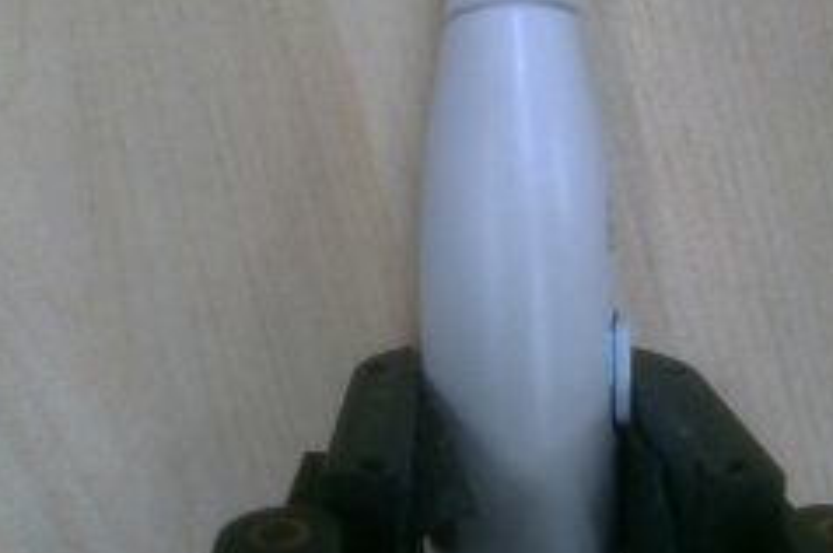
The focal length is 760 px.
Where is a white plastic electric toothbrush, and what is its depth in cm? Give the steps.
Position in the image: (516, 260)
Edge pixels: (425, 358), (607, 355)
Size in the image = √((607 − 425)² + (358 − 355)²) = 182 px
Physical size ≈ 2.2 cm
Depth = focal length × physical size ÷ size in the image = 760 × 2.2 ÷ 182 = 9.2 cm
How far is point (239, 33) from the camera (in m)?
0.115
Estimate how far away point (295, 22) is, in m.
0.115
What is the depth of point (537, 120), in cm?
8.7
